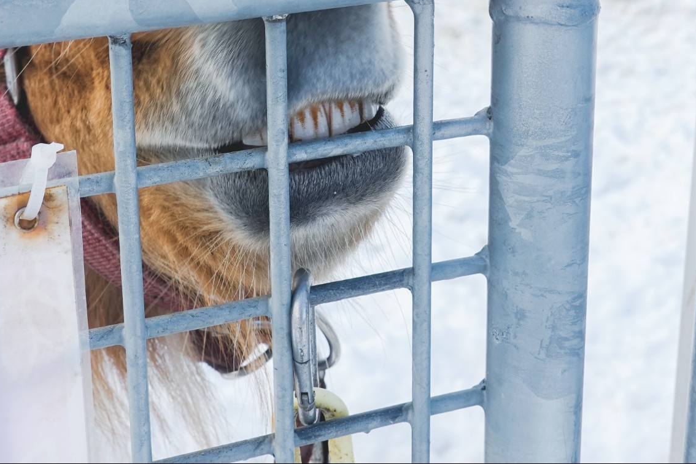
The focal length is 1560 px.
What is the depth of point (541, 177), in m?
0.80
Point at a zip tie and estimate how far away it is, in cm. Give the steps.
Pixel: (36, 181)
Endpoints: (24, 229), (49, 142)
Apparent span = √((49 − 24)² + (229 − 142)²) = 91 px
Physical span ≈ 4.2 cm
Distance from the camera = focal length × physical span ÷ apparent span = 1560 × 4.2 ÷ 91 = 72.0 cm
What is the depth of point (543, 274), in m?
0.81
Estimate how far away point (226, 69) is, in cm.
85.4
